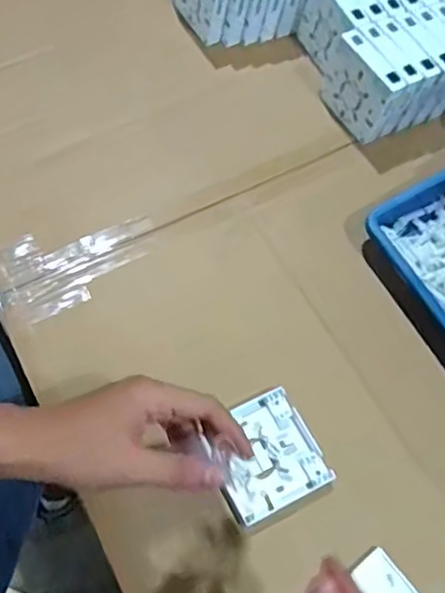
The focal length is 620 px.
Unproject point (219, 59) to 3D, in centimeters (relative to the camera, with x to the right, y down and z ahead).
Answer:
(-0.7, -28.5, 73.6)

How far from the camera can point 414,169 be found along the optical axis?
2.276 feet

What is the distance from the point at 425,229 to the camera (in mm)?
641

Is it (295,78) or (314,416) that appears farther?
(295,78)

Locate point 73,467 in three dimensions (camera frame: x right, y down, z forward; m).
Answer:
(-0.101, 0.112, 0.404)

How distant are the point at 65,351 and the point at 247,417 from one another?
17.8 cm

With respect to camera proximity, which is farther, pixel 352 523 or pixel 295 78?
pixel 295 78

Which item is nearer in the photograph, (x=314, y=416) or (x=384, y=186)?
(x=314, y=416)

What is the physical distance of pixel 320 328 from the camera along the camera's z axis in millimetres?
616

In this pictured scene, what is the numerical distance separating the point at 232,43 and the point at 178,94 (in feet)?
0.300

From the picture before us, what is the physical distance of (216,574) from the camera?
1.620ft

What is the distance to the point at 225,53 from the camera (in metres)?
0.735

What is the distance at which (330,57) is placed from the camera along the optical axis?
2.352 feet

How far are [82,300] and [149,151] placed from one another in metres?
0.191

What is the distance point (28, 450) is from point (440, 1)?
2.029 feet

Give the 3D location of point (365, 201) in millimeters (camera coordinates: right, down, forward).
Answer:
(144, -100, 665)

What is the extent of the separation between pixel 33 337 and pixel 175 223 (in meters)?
0.186

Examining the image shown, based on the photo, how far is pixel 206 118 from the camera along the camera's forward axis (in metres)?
0.709

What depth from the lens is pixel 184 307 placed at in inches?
23.83

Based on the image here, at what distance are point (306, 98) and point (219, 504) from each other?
17.97 inches

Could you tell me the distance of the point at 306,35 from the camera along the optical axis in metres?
0.744
